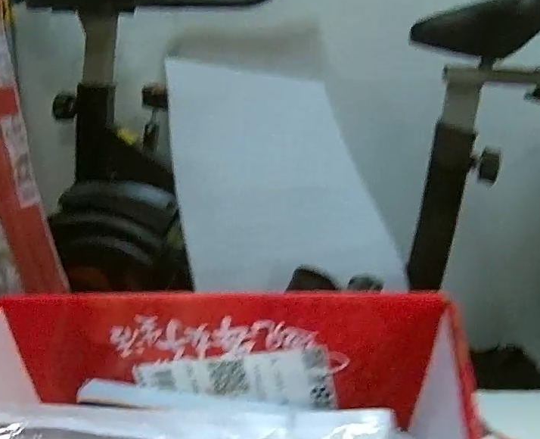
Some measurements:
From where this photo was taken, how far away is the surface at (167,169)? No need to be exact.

93 centimeters.

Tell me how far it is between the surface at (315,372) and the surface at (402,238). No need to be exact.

79 centimeters.

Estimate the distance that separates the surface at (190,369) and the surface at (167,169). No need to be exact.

62 centimeters.

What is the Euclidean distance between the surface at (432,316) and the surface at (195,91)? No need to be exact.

69 centimeters.

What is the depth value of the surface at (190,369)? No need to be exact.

35 centimeters.

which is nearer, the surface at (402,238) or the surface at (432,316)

The surface at (432,316).

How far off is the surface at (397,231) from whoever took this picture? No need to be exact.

110 centimeters.

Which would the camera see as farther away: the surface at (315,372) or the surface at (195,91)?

The surface at (195,91).

